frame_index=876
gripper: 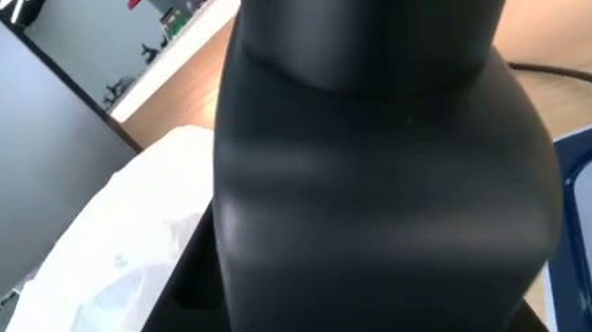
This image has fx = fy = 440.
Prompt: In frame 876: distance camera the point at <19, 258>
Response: 70.3 centimetres

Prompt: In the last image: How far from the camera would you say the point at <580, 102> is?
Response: 29.2 centimetres

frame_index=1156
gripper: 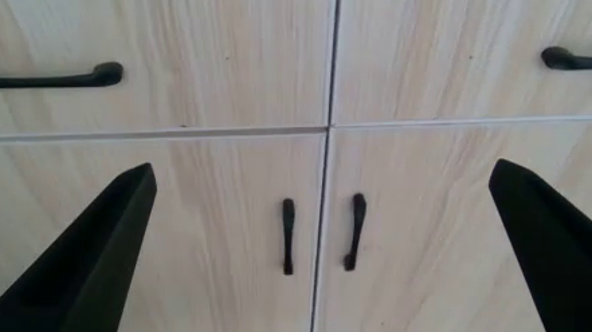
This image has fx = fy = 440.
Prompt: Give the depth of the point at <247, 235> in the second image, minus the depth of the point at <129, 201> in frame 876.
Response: 15.4 centimetres

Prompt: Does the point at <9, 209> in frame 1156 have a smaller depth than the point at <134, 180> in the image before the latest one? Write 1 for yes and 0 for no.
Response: 0

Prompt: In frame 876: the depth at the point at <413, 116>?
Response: 5.2 centimetres

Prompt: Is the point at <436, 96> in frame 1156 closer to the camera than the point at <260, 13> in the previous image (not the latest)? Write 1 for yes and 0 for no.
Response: 0

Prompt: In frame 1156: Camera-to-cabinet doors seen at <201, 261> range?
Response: 50.1 centimetres

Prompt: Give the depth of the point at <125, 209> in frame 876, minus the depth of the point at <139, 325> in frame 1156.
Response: -30.1 centimetres

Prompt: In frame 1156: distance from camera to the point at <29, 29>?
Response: 30.0 centimetres

